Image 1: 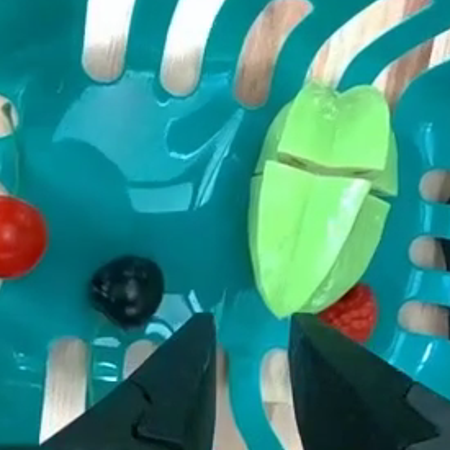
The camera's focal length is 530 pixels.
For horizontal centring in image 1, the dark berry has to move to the right.
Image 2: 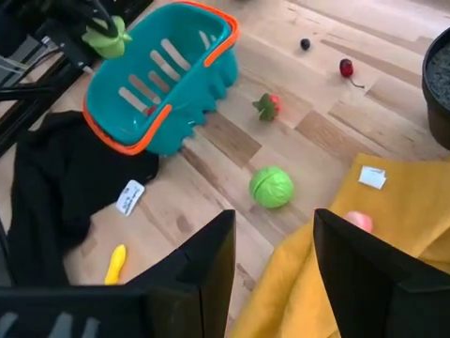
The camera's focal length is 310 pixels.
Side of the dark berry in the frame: right.
